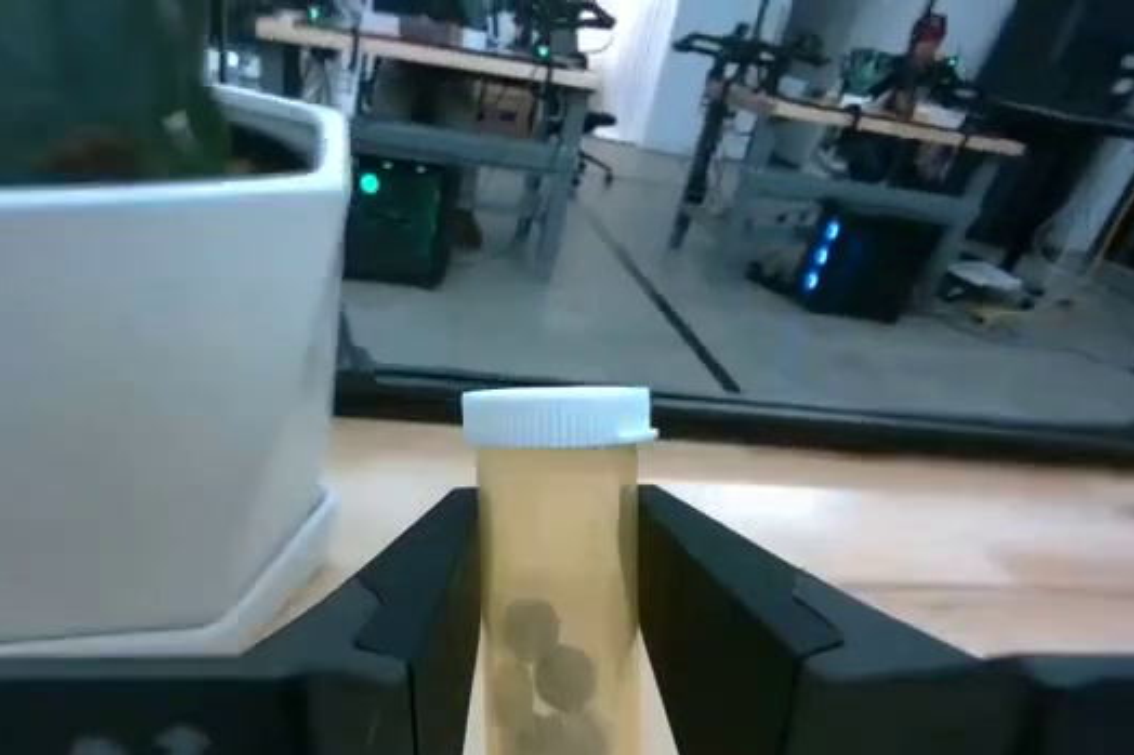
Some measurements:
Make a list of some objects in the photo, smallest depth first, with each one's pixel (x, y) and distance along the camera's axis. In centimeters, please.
- wooden desk: [377, 37], 254.0 cm
- black computer tower: [399, 228], 268.8 cm
- wooden desk: [769, 107], 318.3 cm
- black computer tower: [855, 262], 331.4 cm

